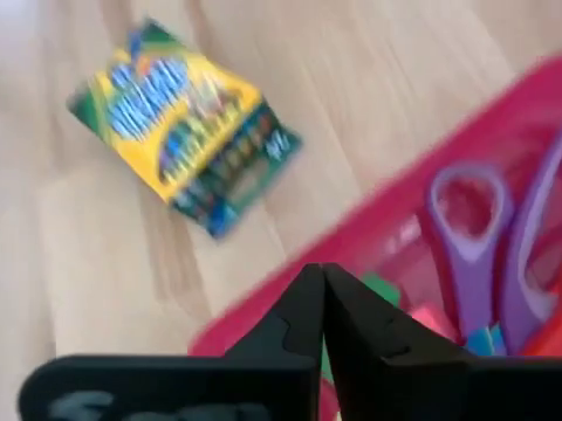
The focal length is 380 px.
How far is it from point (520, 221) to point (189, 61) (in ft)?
0.585

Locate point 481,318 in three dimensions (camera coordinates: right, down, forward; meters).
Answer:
(0.078, 0.042, 0.145)

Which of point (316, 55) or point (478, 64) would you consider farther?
point (316, 55)

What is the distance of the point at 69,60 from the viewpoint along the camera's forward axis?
0.870 ft

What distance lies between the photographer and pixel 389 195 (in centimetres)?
16.5

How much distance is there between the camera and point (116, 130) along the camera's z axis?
0.206 m

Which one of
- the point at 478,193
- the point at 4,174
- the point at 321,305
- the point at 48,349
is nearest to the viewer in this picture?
the point at 321,305

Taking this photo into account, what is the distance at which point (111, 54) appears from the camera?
0.842ft

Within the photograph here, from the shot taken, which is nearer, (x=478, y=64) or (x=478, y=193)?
(x=478, y=193)

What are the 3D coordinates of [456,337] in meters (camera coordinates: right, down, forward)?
(0.072, 0.052, 0.155)

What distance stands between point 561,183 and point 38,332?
27.2 centimetres

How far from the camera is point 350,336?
0.074 meters

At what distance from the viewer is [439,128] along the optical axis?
0.190m

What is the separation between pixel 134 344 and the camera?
0.654 ft

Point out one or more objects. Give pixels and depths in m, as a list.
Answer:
- purple-handled scissors (492, 253): 0.150 m

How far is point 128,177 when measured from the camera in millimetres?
228

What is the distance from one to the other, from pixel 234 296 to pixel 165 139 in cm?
8.8

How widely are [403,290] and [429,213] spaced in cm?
3.7
